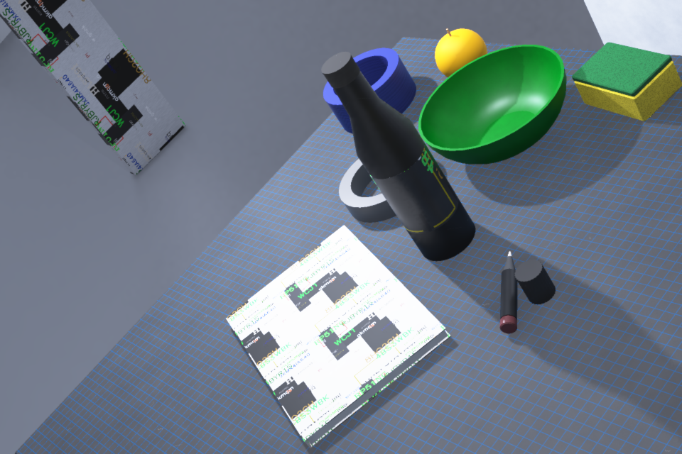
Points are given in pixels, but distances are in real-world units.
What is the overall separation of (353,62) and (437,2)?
2.262 meters

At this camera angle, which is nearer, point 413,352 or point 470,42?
point 413,352

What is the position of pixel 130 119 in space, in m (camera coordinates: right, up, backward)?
(-0.641, 0.328, -3.278)

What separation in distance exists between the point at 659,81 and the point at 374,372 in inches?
15.63

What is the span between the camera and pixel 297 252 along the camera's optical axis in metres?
1.199

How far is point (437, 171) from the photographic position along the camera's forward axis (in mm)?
1018

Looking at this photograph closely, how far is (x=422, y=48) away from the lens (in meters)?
1.386

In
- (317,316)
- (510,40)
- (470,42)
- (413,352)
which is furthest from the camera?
(510,40)

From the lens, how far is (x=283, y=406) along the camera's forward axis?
100.7 cm

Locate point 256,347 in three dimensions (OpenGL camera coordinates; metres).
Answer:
(-0.086, -0.123, -1.092)

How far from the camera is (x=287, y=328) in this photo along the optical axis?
3.572 feet

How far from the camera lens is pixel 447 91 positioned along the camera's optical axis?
1192 mm

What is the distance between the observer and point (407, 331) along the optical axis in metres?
0.994

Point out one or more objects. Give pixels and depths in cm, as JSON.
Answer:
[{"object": "sponge", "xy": [627, 80], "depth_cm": 105.1}, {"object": "marker", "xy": [509, 297], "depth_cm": 95.4}]

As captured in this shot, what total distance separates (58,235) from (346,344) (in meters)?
2.441

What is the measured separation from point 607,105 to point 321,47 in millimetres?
2289

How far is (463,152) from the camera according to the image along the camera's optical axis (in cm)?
108.2

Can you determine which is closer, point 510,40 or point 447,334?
point 447,334
